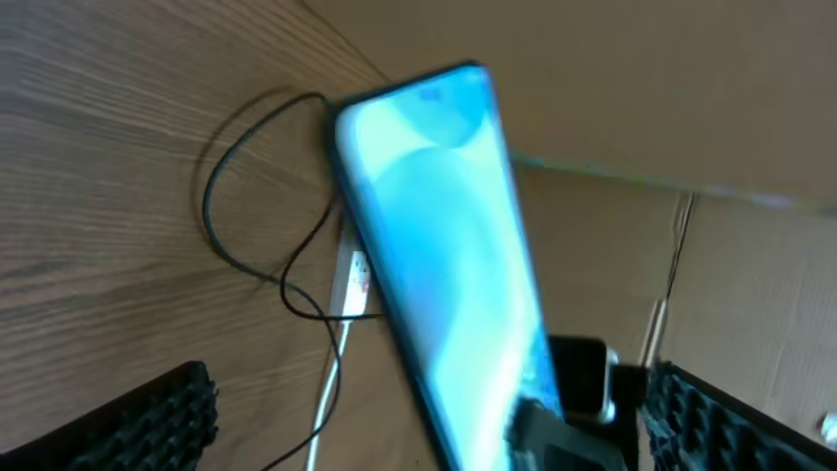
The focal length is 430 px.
> How far ahead of the fingertips, in the direction they point, is the phone at x=423, y=169 (cm)?
3.2 centimetres
> To point directly at the phone at x=423, y=169, which way does the arm need to shift in the wrist camera view, upward or downward?
up
